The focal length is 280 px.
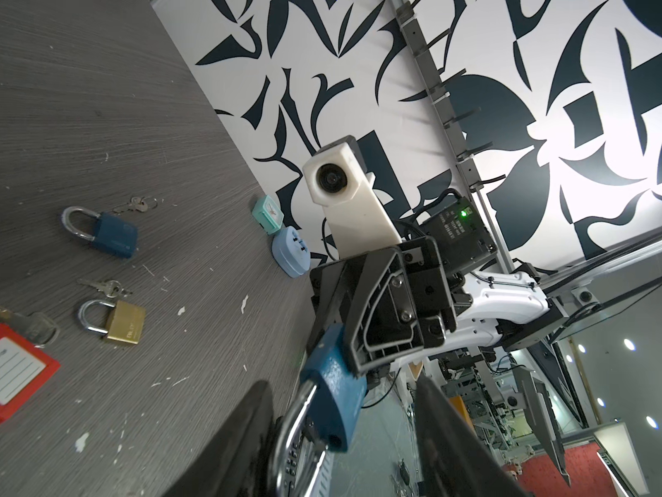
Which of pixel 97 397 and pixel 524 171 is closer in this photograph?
pixel 97 397

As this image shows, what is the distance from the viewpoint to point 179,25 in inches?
24.42

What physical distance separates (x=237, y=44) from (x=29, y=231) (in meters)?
0.567

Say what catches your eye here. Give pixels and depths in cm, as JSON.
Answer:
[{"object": "key", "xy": [11, 318], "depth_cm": 21.4}, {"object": "brass padlock", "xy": [125, 324], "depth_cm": 27.1}]

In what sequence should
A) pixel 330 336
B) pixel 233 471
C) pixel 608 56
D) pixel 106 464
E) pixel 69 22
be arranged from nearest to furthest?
1. pixel 233 471
2. pixel 330 336
3. pixel 106 464
4. pixel 69 22
5. pixel 608 56

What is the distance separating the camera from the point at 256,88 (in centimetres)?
65.0

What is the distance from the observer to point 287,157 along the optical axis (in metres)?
0.698

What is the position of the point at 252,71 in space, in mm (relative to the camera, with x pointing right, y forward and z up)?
(-181, 638, 386)

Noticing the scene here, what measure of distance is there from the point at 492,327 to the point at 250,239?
0.434 meters

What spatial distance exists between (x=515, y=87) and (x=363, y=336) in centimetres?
69.1

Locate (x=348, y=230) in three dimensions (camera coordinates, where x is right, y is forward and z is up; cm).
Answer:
(1.4, 20.7, 1.3)

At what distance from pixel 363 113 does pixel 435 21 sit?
22.0 cm

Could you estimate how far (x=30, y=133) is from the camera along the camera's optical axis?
272 mm

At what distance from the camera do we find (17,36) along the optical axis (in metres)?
0.298

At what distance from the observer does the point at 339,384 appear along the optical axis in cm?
11.5

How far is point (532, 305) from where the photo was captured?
1.242ft

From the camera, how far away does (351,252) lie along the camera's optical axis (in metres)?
0.216

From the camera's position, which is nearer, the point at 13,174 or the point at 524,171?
the point at 13,174
